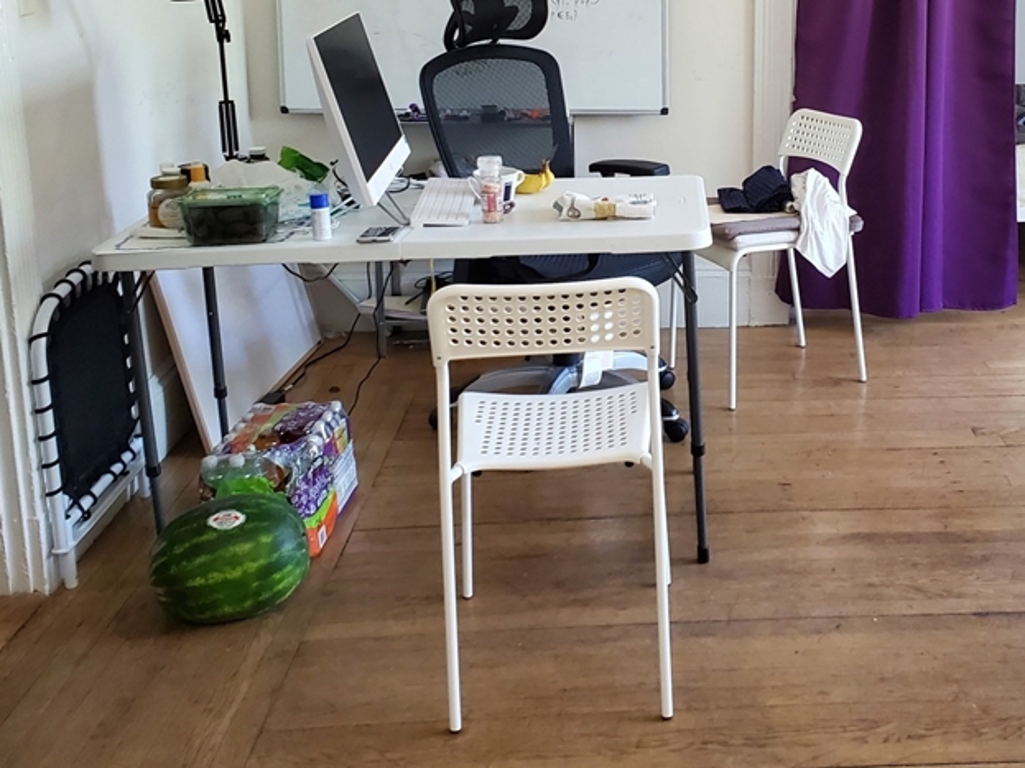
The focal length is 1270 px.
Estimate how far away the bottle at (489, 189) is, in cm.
268.4
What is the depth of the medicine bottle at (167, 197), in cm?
268.1
